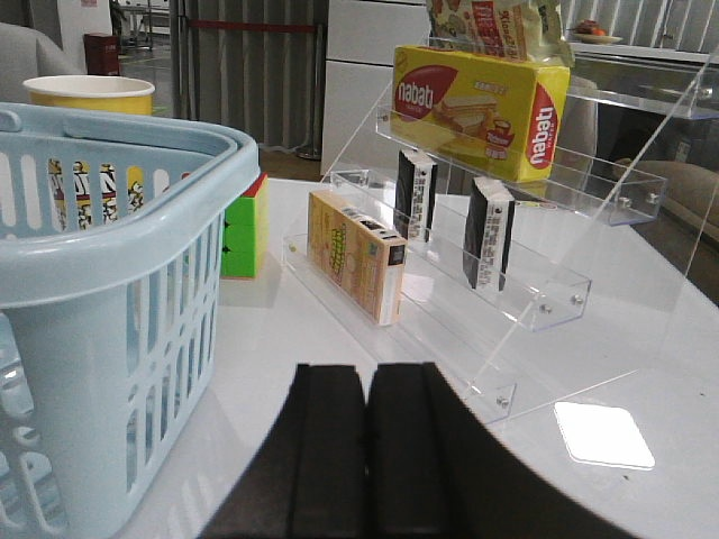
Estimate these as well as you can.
**Work out how far the tan box at <356, 256> is from the camera's viewpoint. Report lengths in meters.**
The tan box at <356, 256> appears at a camera distance of 0.516 m.

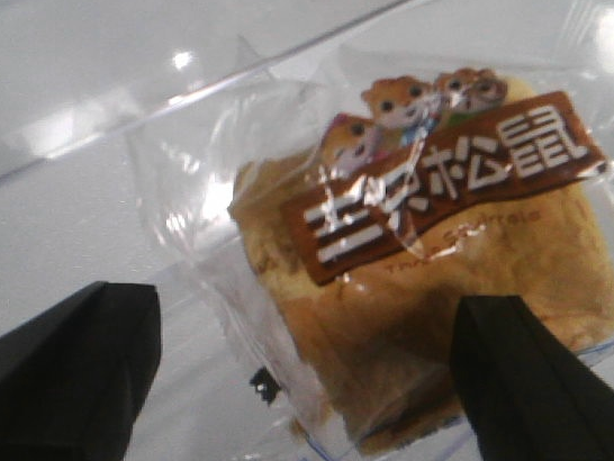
**Work out how far the surface at <200, 416> is from the camera's viewpoint. Report lengths in meters.**
The surface at <200, 416> appears at a camera distance of 0.256 m.

